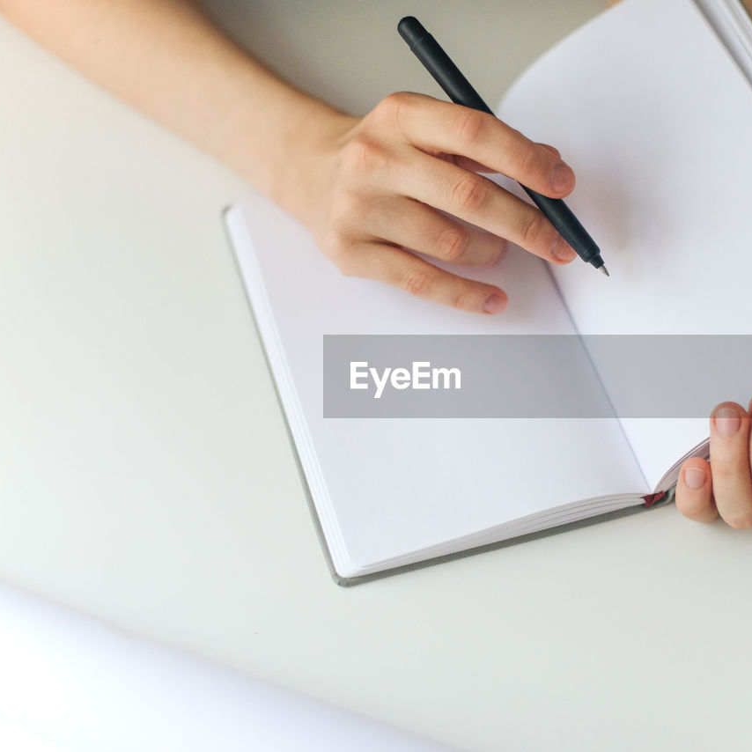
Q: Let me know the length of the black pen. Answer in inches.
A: 5.4
